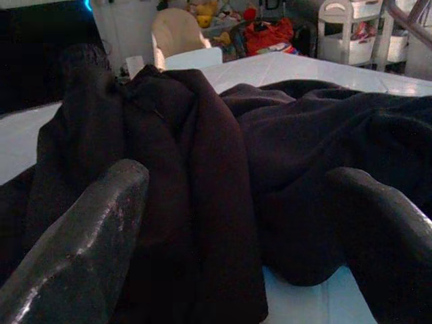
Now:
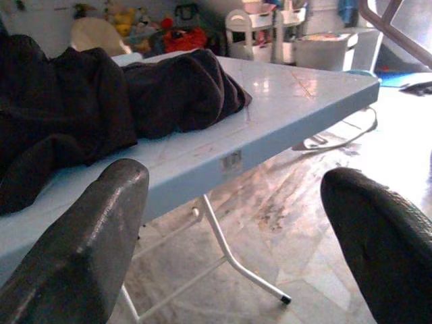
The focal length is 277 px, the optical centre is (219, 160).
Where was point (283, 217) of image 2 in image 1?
hidden
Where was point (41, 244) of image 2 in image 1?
on the gripper
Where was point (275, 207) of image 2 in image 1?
hidden
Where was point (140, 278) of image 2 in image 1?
hidden
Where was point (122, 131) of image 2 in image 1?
[236, 305]
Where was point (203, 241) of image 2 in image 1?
hidden
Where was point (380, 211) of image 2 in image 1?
on the gripper
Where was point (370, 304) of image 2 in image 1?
on the gripper
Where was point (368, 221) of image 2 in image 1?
on the gripper
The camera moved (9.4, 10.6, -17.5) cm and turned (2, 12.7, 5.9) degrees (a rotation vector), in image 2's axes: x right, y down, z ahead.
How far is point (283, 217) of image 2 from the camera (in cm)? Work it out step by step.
Same point in image 1: hidden, so can't triangulate
Depth by eye: about 118.9 cm
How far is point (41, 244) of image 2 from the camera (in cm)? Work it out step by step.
Same point in image 1: it moves with the camera, so can't triangulate
Depth by eye: about 5.9 cm
